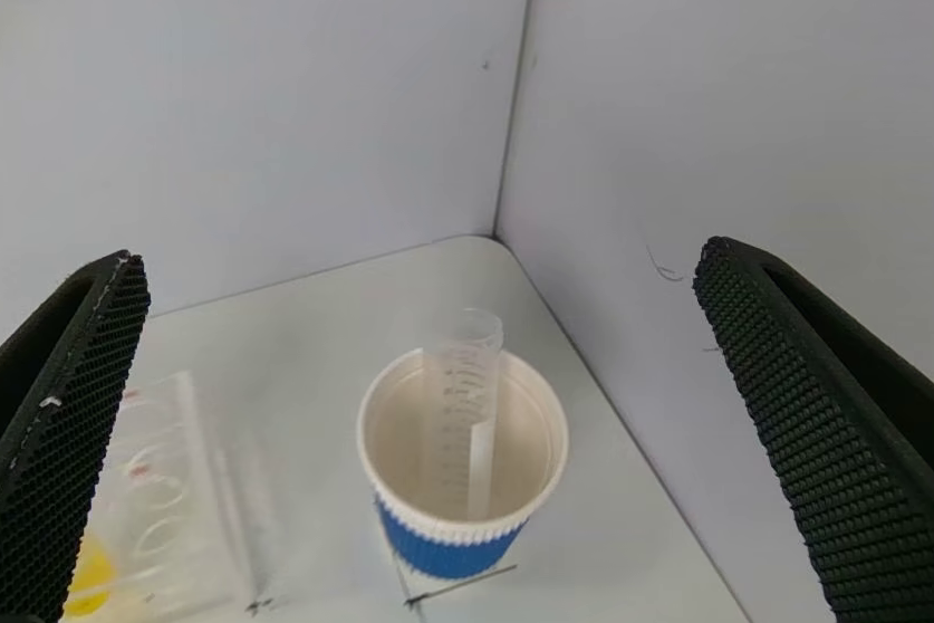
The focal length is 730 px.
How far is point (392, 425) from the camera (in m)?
0.276
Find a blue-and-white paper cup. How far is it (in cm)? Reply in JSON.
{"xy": [452, 548], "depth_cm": 26.5}
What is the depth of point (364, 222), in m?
0.423
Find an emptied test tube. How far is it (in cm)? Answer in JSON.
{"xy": [446, 470], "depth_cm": 27.1}
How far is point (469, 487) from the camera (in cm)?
26.7
